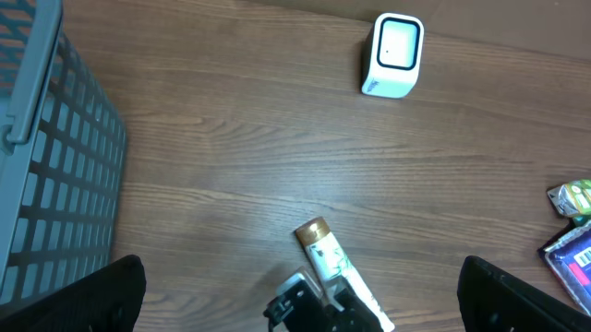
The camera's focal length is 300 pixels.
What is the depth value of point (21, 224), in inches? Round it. around 9 in
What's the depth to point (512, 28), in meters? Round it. around 0.59 m
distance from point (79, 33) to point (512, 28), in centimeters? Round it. around 81 cm
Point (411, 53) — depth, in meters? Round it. around 0.52 m
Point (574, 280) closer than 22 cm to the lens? no
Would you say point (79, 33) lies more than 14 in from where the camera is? yes
